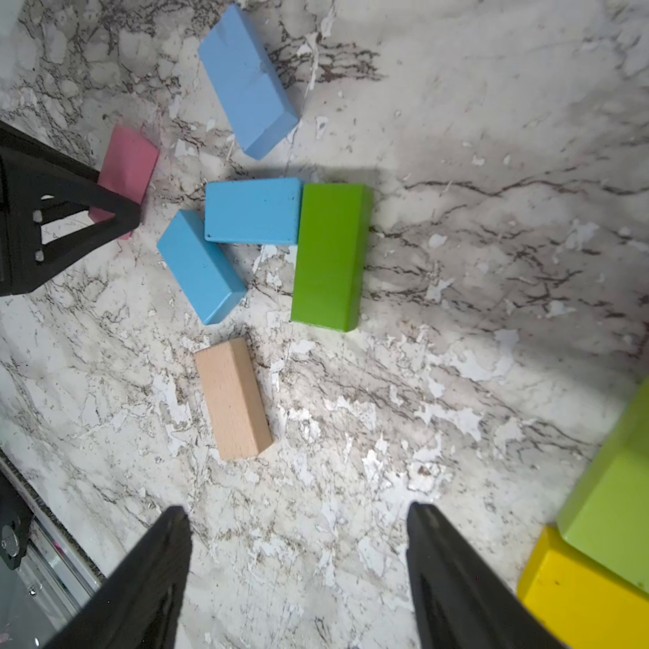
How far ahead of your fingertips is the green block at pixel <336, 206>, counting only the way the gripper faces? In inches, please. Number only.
4.0
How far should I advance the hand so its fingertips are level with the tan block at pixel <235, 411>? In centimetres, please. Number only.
9.5
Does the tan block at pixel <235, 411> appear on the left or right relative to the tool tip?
left
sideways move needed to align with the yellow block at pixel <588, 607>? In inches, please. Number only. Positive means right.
4.1
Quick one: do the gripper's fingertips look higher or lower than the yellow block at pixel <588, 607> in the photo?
Higher.
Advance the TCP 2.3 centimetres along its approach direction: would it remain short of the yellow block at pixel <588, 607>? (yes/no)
No.
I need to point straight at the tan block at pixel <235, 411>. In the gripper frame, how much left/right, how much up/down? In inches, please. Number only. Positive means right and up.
-1.2, -1.6
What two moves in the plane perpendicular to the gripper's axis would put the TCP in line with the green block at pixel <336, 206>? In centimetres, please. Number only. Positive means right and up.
1.9, 5.9
